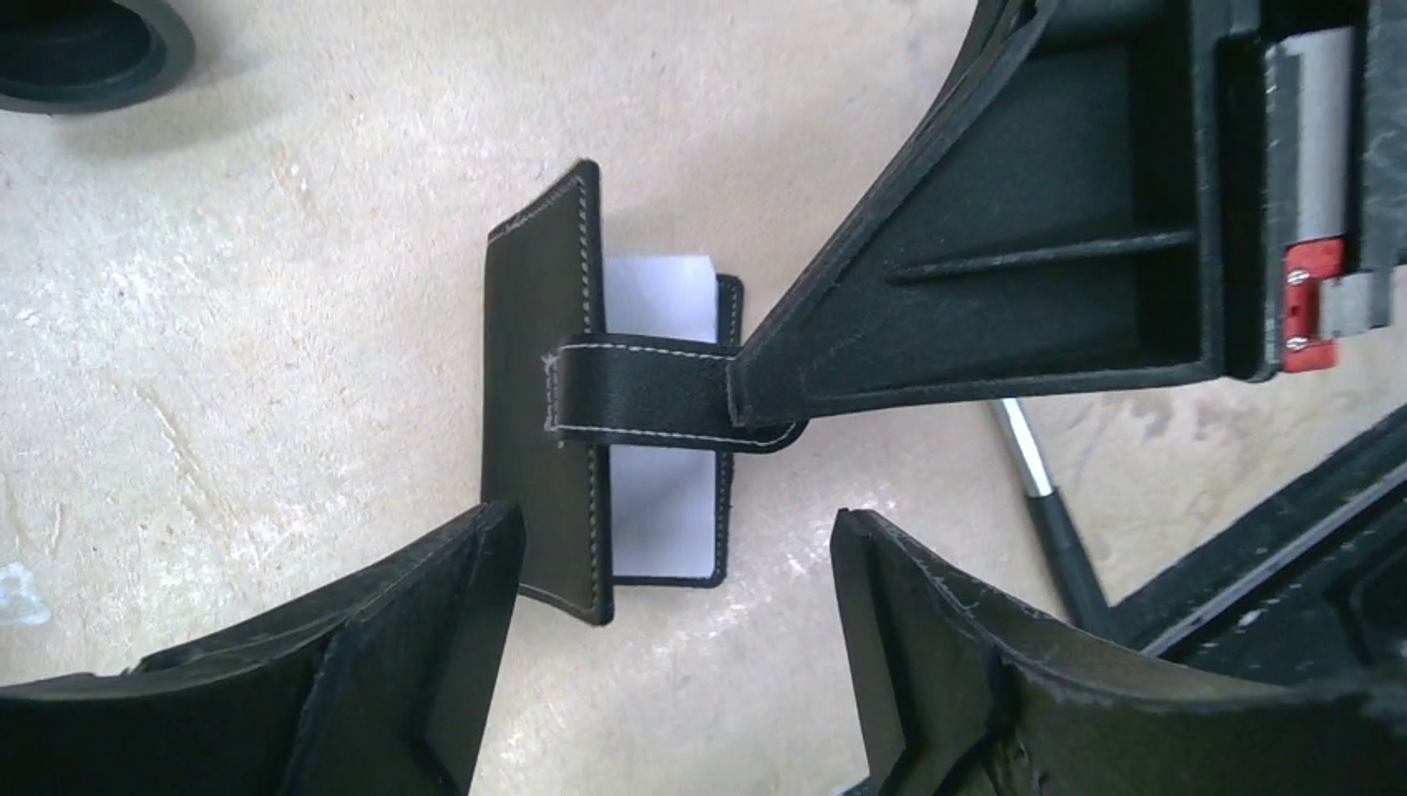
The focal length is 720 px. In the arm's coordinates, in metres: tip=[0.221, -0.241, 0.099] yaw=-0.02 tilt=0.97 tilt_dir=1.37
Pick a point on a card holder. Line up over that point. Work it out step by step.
Card holder: at (603, 390)
Spot straight below the gripper: (624, 506)
Gap right in the image ≈ -0.017 m
Gap up in the image ≈ 0.026 m
Image right, in the arm's axes = (cos(yaw), sin(yaw)) = (cos(-0.02), sin(-0.02)) = (1.000, -0.020)
Image up, in the arm's axes = (-sin(yaw), cos(yaw)) = (0.020, 1.000)
Move = gap right × image right + gap up × image up = -0.017 × (1.000, -0.020) + 0.026 × (0.020, 1.000) = (-0.016, 0.026) m
Target = tip + move = (0.221, -0.241) + (-0.016, 0.026) = (0.205, -0.215) m
Length of the move = √((-0.016)² + 0.026²) = 0.031 m
Lined up to begin with (within 0.02 m)? 0.031 ≥ 0.02, so no
